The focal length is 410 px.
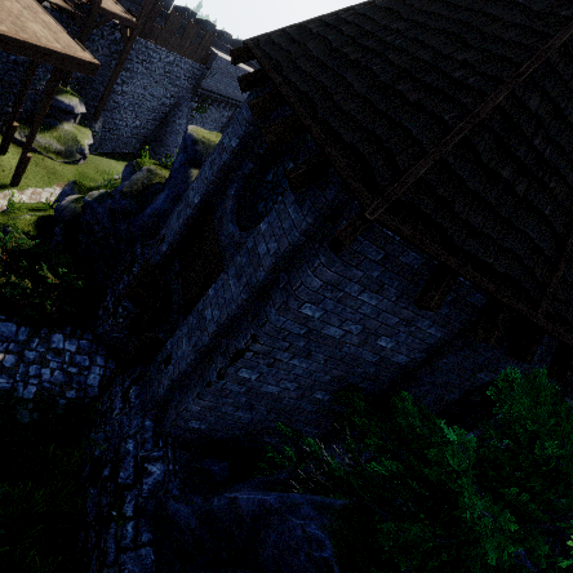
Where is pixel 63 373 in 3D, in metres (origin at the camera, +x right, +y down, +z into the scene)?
(-5.07, 1.98, 8.96)

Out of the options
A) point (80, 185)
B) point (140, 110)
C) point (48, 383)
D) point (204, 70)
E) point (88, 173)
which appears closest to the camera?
point (48, 383)

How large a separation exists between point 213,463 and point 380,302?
3.78m

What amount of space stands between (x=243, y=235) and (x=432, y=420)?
164 inches

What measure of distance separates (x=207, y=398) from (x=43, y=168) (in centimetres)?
1844

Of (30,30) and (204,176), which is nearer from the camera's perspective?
(204,176)

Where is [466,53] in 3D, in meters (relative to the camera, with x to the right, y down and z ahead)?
(2.28, -2.99, 5.56)

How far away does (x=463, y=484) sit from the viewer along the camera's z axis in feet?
15.2

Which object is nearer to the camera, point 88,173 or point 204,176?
point 204,176

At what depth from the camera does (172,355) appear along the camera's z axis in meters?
7.19

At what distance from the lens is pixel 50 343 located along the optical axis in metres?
9.25

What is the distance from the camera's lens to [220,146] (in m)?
9.01

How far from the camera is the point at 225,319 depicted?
6.20 meters

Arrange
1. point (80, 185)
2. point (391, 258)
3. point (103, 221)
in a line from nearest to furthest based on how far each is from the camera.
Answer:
point (391, 258) < point (103, 221) < point (80, 185)

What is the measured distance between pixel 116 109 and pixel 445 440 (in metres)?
28.9

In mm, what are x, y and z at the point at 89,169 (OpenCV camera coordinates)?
(-10991, -6493, 22195)

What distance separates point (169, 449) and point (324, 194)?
16.0ft

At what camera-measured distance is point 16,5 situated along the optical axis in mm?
14045

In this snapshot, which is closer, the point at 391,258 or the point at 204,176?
the point at 391,258

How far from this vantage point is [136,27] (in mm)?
21682

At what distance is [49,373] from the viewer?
8758 mm

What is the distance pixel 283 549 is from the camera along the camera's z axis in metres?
4.65

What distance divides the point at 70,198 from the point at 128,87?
17.9 meters
